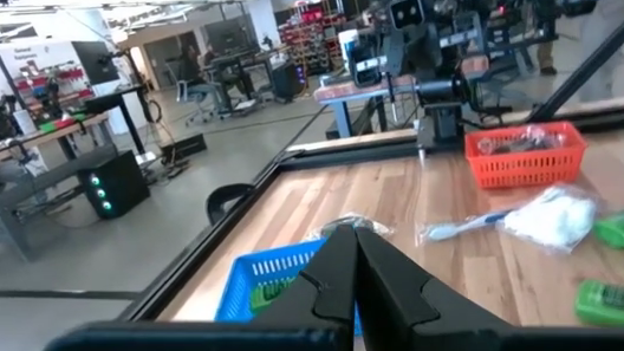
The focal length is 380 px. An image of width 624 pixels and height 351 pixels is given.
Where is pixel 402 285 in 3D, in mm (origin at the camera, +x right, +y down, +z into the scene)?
(17, 20, 69)

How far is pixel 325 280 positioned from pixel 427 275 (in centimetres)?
2.0

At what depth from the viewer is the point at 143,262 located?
2.523 meters

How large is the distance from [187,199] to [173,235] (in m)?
0.710

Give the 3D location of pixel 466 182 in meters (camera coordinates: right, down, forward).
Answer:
(0.251, 0.012, 0.616)

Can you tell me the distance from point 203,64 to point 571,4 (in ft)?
14.538

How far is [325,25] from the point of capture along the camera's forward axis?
16.344ft

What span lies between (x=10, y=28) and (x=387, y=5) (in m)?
4.609

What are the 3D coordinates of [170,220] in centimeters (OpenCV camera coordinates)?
(-113.5, 36.2, 308.9)

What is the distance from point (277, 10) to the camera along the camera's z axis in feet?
16.342

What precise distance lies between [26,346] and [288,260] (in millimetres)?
2232

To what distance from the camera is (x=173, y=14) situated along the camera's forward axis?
15.870ft

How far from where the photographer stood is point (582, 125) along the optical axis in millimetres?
674

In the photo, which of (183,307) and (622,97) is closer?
(183,307)

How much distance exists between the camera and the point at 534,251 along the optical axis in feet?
1.376

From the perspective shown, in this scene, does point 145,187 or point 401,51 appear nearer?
point 401,51

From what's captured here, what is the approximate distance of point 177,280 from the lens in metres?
0.531

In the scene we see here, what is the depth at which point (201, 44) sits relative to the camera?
503.5 centimetres

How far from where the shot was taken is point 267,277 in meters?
0.453

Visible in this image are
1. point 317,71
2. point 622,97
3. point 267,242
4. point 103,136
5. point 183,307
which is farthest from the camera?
point 317,71

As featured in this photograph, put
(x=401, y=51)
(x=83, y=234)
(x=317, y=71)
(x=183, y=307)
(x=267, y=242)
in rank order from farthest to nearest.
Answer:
1. (x=317, y=71)
2. (x=83, y=234)
3. (x=267, y=242)
4. (x=401, y=51)
5. (x=183, y=307)

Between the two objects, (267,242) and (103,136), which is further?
(103,136)

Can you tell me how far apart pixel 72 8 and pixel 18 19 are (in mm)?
520
